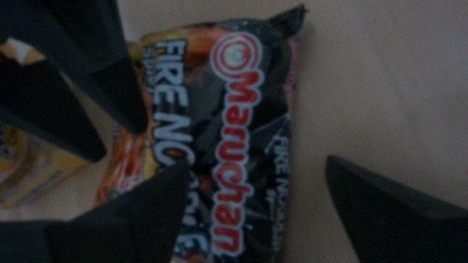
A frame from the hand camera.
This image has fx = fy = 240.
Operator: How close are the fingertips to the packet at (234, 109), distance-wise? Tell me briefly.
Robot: About 31 millimetres from the packet at (234, 109).
